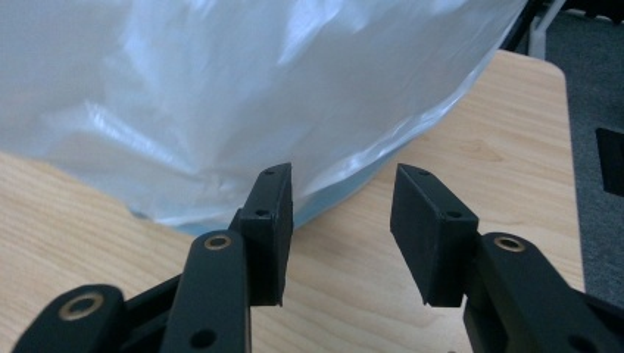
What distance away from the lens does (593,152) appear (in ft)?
3.751

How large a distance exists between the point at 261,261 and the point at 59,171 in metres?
0.266

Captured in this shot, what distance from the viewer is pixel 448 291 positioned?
78 millimetres

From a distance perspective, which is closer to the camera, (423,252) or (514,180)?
(423,252)

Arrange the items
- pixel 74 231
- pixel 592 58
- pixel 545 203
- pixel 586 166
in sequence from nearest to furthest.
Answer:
pixel 74 231 → pixel 545 203 → pixel 586 166 → pixel 592 58

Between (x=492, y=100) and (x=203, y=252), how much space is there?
0.358 meters

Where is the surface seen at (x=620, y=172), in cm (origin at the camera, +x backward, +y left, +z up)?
(-110.1, -106.8, 1.1)

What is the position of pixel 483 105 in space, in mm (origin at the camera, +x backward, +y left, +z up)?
(-332, -179, 74)

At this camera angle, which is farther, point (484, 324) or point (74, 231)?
point (74, 231)

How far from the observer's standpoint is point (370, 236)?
24.1 centimetres

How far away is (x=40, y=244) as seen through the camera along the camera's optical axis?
0.736 ft

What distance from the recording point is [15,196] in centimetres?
24.5

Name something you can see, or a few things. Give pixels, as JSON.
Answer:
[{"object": "clear plastic bag", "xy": [221, 103]}]

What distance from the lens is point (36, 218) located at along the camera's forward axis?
0.773 feet

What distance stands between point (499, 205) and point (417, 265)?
21.6 centimetres

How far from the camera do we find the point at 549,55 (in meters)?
1.463

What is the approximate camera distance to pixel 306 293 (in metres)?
0.215

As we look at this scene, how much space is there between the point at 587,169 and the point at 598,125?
252mm
